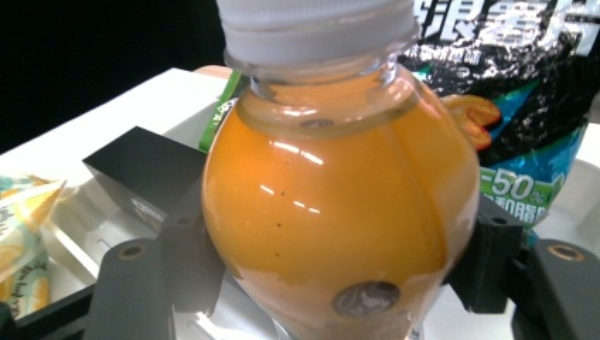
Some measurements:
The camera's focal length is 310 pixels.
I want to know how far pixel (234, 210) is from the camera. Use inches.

Approx. 2.5 in

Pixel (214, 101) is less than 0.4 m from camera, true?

Yes

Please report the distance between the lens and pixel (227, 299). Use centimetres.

Approx. 17.9 cm

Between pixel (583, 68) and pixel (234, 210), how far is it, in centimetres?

Approx. 15.4 cm

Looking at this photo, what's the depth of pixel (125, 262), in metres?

Approx. 0.064 m

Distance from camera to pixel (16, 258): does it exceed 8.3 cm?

Yes

